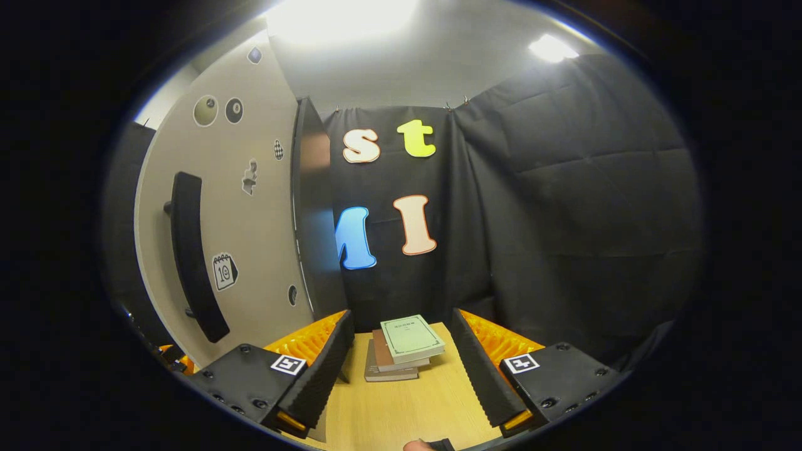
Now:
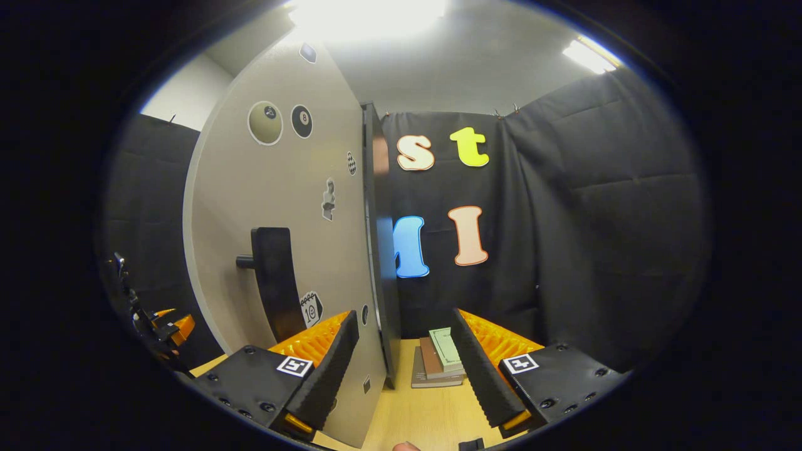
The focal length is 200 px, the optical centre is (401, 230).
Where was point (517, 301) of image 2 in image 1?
[471, 290]
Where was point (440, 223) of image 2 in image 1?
[386, 213]
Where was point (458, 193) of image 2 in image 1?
[404, 183]
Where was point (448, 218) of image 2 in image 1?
[394, 208]
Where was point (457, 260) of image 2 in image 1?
[405, 250]
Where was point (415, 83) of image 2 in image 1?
[368, 80]
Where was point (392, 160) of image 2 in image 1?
[336, 152]
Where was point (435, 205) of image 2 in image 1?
[380, 195]
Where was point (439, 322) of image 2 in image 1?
[390, 314]
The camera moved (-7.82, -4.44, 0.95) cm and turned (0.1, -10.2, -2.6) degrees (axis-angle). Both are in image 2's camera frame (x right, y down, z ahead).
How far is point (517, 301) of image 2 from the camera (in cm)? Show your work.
Match in image 1: (471, 290)
Lens distortion: too large to triangulate
Depth by eye ≈ 74.2 cm
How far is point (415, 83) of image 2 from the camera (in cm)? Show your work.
Match in image 1: (368, 80)
Lens distortion: too large to triangulate
Depth by eye ≈ 91.9 cm
